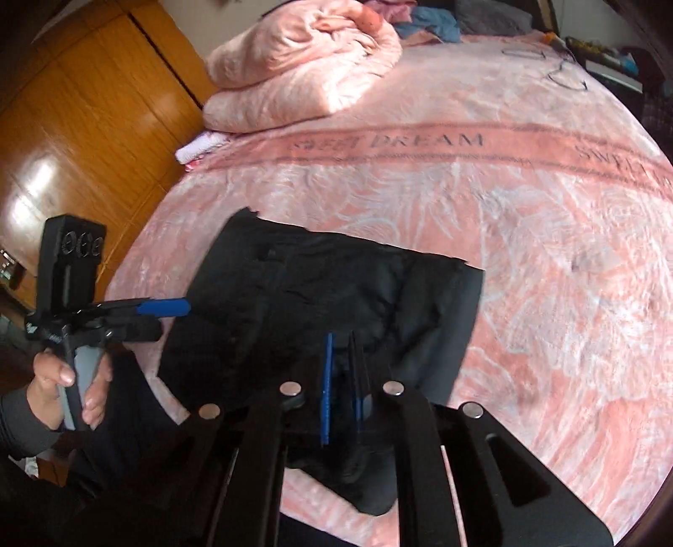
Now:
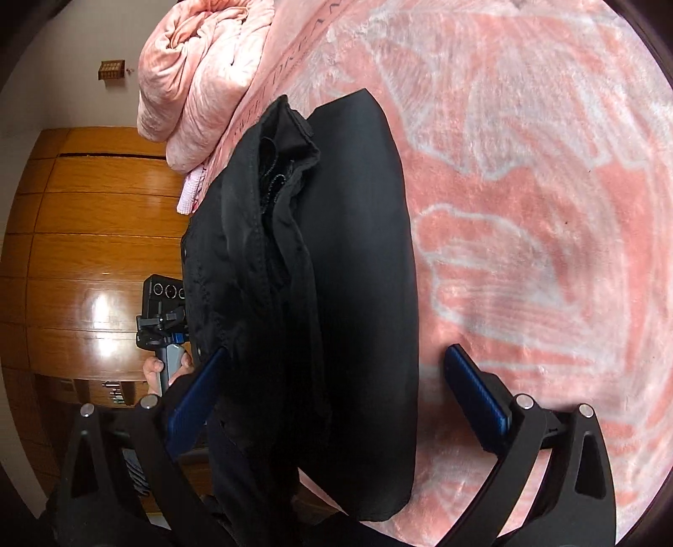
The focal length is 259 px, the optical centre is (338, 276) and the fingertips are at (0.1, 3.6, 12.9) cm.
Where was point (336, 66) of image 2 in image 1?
[449, 202]
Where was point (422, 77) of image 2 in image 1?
[505, 274]
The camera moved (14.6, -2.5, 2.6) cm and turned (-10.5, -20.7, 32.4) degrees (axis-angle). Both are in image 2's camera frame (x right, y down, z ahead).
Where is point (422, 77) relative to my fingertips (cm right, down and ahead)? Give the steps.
Same point in image 1: (505, 274)
Lens distortion: too large to triangulate
Estimated depth ≈ 11.7 cm
Right of the camera ≈ 5.1 cm
Down from the camera ≈ -12.1 cm
Offset = (right, down, depth) − fingertips = (5.1, -12.1, 11.7) − (0.1, 3.6, 12.9) = (5.0, -15.7, -1.2) cm
Would closing now pinch that exact spot? no
